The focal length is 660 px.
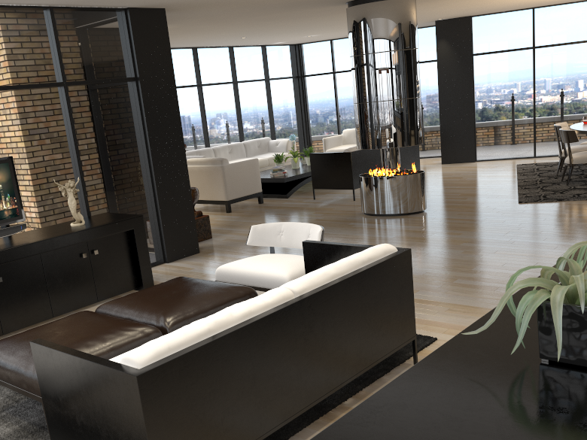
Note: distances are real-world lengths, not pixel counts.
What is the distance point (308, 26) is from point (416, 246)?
221 inches

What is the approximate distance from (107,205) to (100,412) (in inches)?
178

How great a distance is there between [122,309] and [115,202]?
2883 millimetres

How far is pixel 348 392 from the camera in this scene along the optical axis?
149 inches

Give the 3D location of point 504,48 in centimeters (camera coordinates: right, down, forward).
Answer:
(396, -321, 1280)

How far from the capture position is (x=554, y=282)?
5.10 ft

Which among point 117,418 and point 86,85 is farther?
point 86,85

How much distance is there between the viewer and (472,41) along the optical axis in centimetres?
1291

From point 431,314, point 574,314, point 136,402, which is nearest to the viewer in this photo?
point 574,314

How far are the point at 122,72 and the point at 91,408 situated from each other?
499cm

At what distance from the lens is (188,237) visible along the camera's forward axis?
771 cm

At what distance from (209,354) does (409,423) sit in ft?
5.20

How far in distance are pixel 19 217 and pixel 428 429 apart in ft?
17.1

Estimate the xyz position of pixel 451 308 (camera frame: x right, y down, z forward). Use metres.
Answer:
(1.21, 0.68, 5.08)

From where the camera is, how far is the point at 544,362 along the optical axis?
151 centimetres

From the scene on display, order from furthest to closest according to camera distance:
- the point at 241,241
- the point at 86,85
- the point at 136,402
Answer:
the point at 241,241 > the point at 86,85 > the point at 136,402

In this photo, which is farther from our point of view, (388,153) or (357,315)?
(388,153)

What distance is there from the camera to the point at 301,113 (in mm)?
15405

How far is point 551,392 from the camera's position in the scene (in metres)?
1.36

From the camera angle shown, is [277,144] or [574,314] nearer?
[574,314]

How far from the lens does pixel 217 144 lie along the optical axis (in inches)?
532

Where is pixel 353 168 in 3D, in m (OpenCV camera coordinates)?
(0.91, -0.79, 10.23)

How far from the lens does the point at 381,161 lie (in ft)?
29.2
